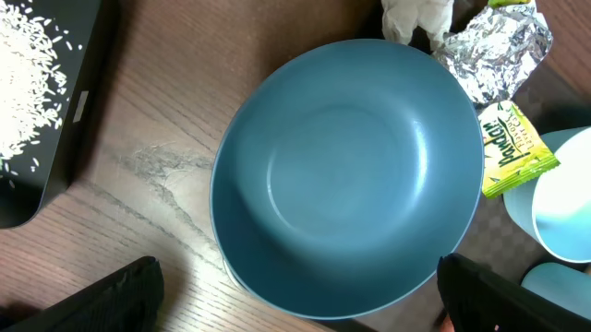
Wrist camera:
sensor-to-spot at pixel (173, 292) distance (inches) ... 10
the spot at pixel (402, 282) z distance from camera (inches) ... 10
dist the spot at pixel (291, 203) to the spot at pixel (173, 292) (inches) ... 5
